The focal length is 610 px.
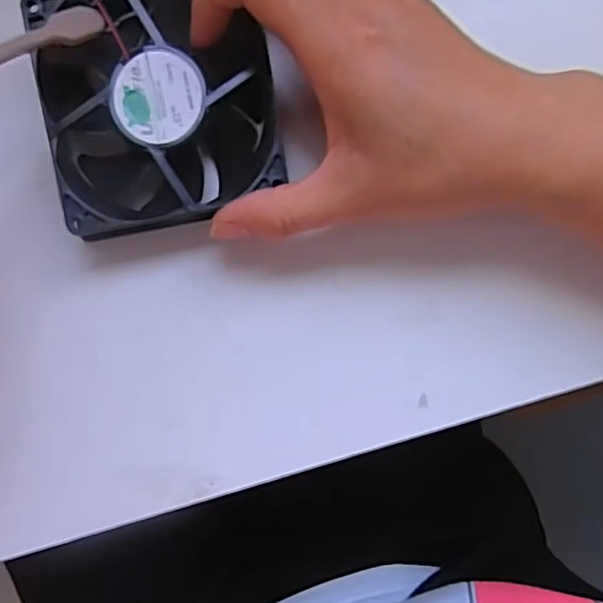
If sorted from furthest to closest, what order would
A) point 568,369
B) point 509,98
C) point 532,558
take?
point 532,558 → point 568,369 → point 509,98

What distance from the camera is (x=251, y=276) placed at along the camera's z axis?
280 mm

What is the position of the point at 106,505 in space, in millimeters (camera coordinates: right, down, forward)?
(-93, 97, 272)

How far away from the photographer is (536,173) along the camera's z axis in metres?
0.240

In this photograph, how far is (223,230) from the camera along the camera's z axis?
25.5 centimetres

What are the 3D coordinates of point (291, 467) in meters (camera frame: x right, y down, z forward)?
(-0.005, 0.078, 0.282)

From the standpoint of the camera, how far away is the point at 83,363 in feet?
0.901

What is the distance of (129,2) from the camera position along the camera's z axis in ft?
0.834

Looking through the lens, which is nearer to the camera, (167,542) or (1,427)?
(1,427)

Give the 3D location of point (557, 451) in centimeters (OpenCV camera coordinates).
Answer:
(21.9, 13.1, 53.7)

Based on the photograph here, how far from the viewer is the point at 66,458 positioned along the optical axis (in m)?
0.274

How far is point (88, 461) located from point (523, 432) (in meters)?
0.424

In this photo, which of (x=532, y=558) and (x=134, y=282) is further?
(x=532, y=558)

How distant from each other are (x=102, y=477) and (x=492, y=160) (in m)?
0.211

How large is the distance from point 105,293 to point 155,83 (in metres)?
0.089

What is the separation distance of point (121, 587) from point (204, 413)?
0.276 metres

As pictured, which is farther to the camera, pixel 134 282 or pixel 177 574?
pixel 177 574

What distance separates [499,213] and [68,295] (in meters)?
0.185

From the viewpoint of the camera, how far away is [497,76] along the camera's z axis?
0.787 ft

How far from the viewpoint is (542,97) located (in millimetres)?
243

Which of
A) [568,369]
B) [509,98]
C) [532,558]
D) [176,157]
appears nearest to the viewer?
[509,98]

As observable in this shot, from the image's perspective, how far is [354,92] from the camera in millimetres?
230

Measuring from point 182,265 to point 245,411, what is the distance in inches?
2.87
